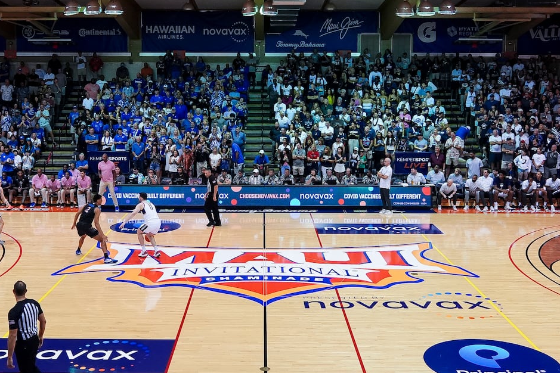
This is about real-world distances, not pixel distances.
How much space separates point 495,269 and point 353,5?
16468 millimetres

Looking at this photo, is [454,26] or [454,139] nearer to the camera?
[454,139]

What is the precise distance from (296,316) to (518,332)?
3254 mm

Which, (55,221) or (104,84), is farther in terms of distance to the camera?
(104,84)

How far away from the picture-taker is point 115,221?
1781 centimetres

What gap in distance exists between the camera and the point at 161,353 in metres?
8.74

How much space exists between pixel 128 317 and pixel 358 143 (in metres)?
14.2

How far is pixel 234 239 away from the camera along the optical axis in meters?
15.5

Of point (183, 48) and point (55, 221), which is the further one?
point (183, 48)

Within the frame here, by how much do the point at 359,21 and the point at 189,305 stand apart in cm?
2008

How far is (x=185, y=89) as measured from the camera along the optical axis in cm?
2614

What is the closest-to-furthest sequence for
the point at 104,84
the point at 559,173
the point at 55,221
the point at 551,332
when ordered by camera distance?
the point at 551,332 < the point at 55,221 < the point at 559,173 < the point at 104,84

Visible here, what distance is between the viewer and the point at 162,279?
39.9 feet

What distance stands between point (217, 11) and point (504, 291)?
19617mm

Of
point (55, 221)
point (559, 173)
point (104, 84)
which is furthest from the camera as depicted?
point (104, 84)

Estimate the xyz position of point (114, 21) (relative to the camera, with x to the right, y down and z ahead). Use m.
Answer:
(-7.22, -7.20, 27.40)

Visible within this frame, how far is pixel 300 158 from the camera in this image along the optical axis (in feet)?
71.5

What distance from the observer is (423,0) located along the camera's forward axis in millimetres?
20085

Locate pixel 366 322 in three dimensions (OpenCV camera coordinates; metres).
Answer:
(1.31, 2.07, 10.05)

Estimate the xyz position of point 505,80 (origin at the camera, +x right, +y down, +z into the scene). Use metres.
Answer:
(9.29, -4.42, 26.88)

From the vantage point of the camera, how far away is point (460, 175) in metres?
21.1

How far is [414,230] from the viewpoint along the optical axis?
16.9 meters

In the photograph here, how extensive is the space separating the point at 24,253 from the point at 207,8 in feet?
52.7
